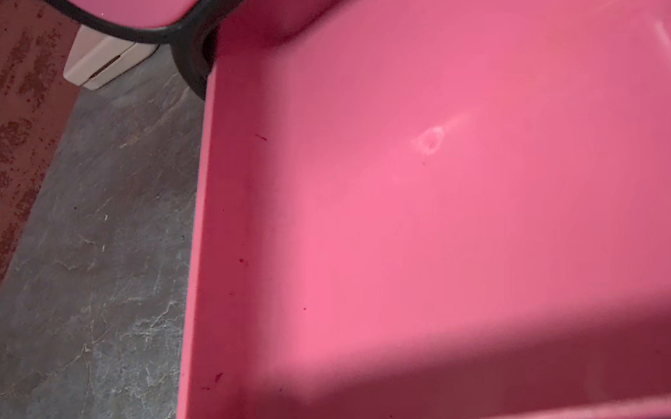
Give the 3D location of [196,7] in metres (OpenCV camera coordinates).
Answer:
(-0.045, -0.064, 0.177)

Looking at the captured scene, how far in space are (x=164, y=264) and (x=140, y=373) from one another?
0.199 ft

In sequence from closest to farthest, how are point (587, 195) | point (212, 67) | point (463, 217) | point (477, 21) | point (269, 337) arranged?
point (587, 195)
point (463, 217)
point (477, 21)
point (269, 337)
point (212, 67)

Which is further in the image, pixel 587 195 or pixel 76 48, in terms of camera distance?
pixel 76 48

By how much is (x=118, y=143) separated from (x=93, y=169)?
0.153 feet

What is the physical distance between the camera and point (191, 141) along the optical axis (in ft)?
1.073

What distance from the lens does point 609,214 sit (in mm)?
95

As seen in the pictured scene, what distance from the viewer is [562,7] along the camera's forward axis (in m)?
0.124

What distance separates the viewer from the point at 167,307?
26.7 cm

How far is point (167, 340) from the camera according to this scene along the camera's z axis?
0.254m

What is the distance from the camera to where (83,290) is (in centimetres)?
37.0

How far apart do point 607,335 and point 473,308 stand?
0.036 m

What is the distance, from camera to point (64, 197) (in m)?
0.501

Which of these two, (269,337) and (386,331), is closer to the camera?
(386,331)

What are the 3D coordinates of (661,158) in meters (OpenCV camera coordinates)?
(0.076, -0.012, 0.090)

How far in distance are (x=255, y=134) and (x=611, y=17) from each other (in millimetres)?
142

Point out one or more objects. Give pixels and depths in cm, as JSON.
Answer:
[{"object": "bottom drawer", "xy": [494, 192], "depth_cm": 12.1}]

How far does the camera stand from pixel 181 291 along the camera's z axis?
0.262m
